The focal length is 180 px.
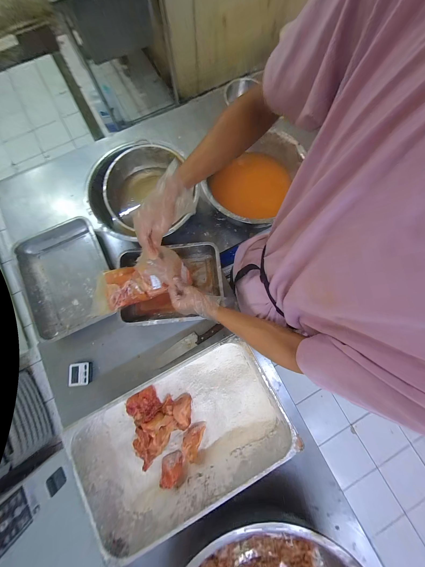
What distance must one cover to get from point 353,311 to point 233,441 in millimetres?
572

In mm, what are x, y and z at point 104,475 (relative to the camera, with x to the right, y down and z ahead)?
(-290, 517, 494)

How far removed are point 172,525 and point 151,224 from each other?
2.280ft

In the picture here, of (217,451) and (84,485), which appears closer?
(84,485)

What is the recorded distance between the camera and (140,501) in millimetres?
516

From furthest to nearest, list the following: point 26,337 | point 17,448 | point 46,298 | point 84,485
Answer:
1. point 26,337
2. point 17,448
3. point 46,298
4. point 84,485

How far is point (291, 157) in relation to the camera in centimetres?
72.2

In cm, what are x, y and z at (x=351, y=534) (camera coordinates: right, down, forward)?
(43.9, 79.4, 57.8)

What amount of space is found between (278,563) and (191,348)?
0.66 metres

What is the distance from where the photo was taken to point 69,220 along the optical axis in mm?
697

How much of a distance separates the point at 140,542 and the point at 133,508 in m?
0.10

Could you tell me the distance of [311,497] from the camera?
1.895 feet

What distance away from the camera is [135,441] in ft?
1.84

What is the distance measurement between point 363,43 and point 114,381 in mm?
841

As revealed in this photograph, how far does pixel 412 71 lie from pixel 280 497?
0.93 m

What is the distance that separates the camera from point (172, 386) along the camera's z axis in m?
0.59

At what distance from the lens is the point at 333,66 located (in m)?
0.20

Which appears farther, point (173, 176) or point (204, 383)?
point (204, 383)

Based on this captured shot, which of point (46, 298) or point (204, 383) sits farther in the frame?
point (46, 298)

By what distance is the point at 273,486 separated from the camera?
0.58m

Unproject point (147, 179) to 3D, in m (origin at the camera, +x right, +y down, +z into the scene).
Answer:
(-0.251, -0.402, 0.709)

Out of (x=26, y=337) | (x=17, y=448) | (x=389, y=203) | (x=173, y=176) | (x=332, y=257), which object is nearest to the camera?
(x=389, y=203)

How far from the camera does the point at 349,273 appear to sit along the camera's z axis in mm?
212
